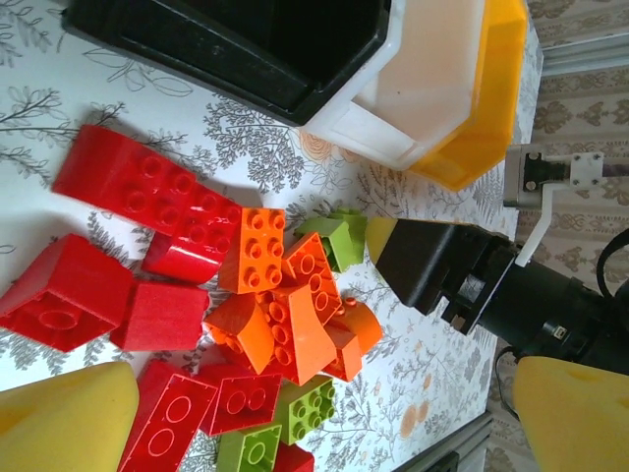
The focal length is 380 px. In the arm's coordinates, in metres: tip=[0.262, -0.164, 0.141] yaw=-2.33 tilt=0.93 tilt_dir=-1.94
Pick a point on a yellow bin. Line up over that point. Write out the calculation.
Yellow bin: at (477, 147)
Where the gripper would land: (128, 298)
Error right in the image ≈ 0.330 m
Error up in the image ≈ 0.080 m
Image right, in the arm's axes = (cos(yaw), sin(yaw)) = (cos(-2.33), sin(-2.33)) = (-0.688, -0.725)
Image up, in the arm's axes = (-sin(yaw), cos(yaw)) = (0.725, -0.688)
Move = error right × image right + error up × image up = 0.330 × (-0.688, -0.725) + 0.080 × (0.725, -0.688) = (-0.169, -0.294) m
Target = tip + move = (0.262, -0.164) + (-0.169, -0.294) = (0.093, -0.458) m
Distance to move = √((-0.169)² + (-0.294)²) = 0.339 m
Lined up already (within 0.02 m)? 0.339 ≥ 0.02, so no
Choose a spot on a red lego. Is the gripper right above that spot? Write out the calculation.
Red lego: at (66, 300)
Where the gripper would land: (128, 298)
Error right in the image ≈ -0.025 m
Error up in the image ≈ 0.006 m
Image right, in the arm's axes = (cos(yaw), sin(yaw)) = (cos(-2.33), sin(-2.33)) = (-0.688, -0.725)
Image up, in the arm's axes = (-sin(yaw), cos(yaw)) = (0.725, -0.688)
Move = error right × image right + error up × image up = -0.025 × (-0.688, -0.725) + 0.006 × (0.725, -0.688) = (0.022, 0.014) m
Target = tip + move = (0.262, -0.164) + (0.022, 0.014) = (0.284, -0.150) m
Distance to move = √(0.022² + 0.014²) = 0.026 m
Lined up (within 0.02 m)? 0.026 ≥ 0.02, so no
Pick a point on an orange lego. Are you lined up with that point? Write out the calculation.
Orange lego: at (252, 265)
Where the gripper would land: (128, 298)
Error right in the image ≈ 0.070 m
Error up in the image ≈ 0.002 m
Image right, in the arm's axes = (cos(yaw), sin(yaw)) = (cos(-2.33), sin(-2.33)) = (-0.688, -0.725)
Image up, in the arm's axes = (-sin(yaw), cos(yaw)) = (0.725, -0.688)
Move = error right × image right + error up × image up = 0.070 × (-0.688, -0.725) + 0.002 × (0.725, -0.688) = (-0.047, -0.052) m
Target = tip + move = (0.262, -0.164) + (-0.047, -0.052) = (0.215, -0.216) m
Distance to move = √((-0.047)² + (-0.052)²) = 0.070 m
Lined up (within 0.02 m)? 0.070 ≥ 0.02, so no
